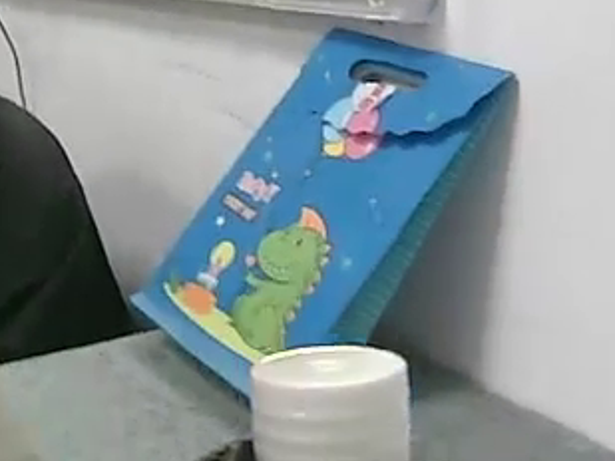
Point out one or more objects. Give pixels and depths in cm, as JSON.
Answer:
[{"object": "blue paper bag", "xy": [329, 223], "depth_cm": 67.1}]

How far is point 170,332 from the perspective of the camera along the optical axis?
2.406 feet

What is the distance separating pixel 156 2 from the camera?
1.096 m

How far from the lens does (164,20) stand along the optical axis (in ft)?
3.565

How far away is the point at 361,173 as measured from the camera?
672 millimetres

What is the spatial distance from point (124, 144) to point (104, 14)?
16.6 centimetres

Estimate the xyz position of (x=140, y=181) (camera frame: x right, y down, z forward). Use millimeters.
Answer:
(-217, -62, 1205)

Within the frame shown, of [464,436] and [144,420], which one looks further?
[144,420]

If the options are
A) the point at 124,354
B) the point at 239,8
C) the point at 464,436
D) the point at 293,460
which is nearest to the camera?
the point at 293,460

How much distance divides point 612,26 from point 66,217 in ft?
2.012

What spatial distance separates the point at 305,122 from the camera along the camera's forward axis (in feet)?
2.475

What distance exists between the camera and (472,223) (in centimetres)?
65.2

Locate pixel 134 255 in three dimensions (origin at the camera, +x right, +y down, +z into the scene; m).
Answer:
(-0.235, 0.035, 1.252)

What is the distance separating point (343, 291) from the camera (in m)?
0.625

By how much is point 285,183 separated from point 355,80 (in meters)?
0.100

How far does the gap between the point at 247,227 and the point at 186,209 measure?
0.379 meters

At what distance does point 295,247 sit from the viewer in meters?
0.684
